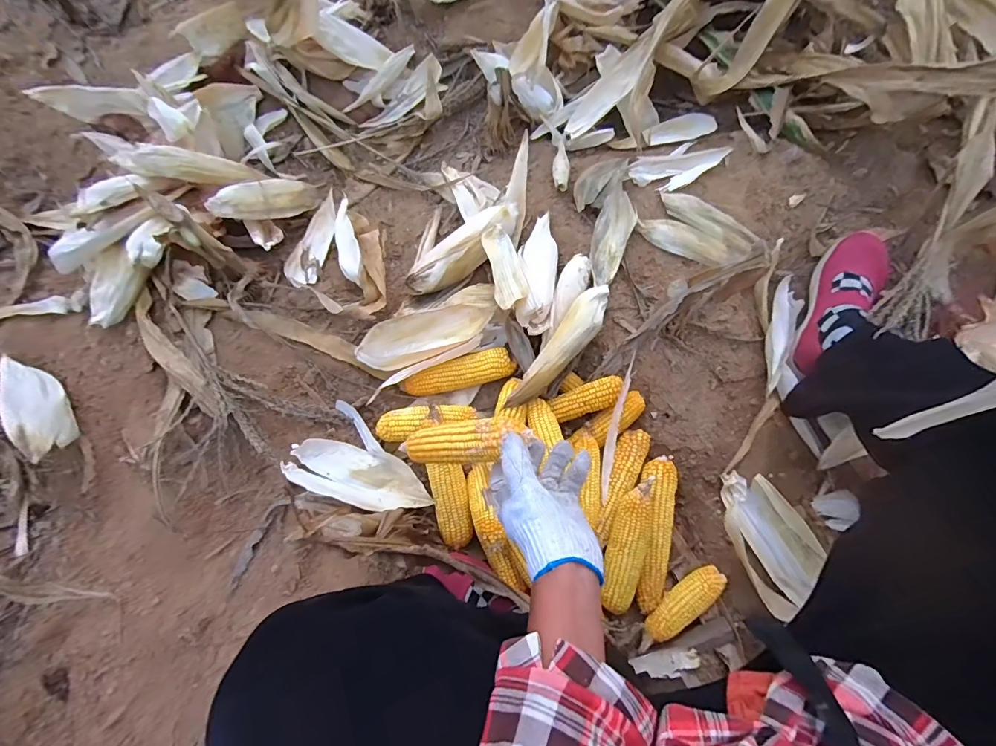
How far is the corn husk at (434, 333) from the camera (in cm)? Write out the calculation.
Edge pixels: (357, 358), (495, 303)
Real span: about 25.6 cm
Apparent span = sqrt((495 - 357)^2 + (358 - 303)^2) = 149 px
Focal length: about 440 px
Depth = focal length * real span / apparent span = 440 * 25.6 / 149 = 75.6 cm
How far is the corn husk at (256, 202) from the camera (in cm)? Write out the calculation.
Edge pixels: (204, 205), (322, 195)
Real span: about 22.6 cm
Apparent span = sqrt((322 - 204)^2 + (205 - 195)^2) = 118 px
Depth = focal length * real span / apparent span = 440 * 22.6 / 118 = 84.3 cm
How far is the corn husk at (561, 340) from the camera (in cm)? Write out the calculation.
Edge pixels: (605, 284), (524, 403)
Real span: about 22.7 cm
Apparent span = sqrt((605 - 524)^2 + (403 - 284)^2) = 144 px
Depth = focal length * real span / apparent span = 440 * 22.7 / 144 = 69.4 cm
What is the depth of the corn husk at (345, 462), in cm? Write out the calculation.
Edge pixels: (335, 404), (432, 502)
Real span: about 20.8 cm
Apparent span = sqrt((432 - 335)^2 + (502 - 404)^2) = 138 px
Depth = focal length * real span / apparent span = 440 * 20.8 / 138 = 66.3 cm
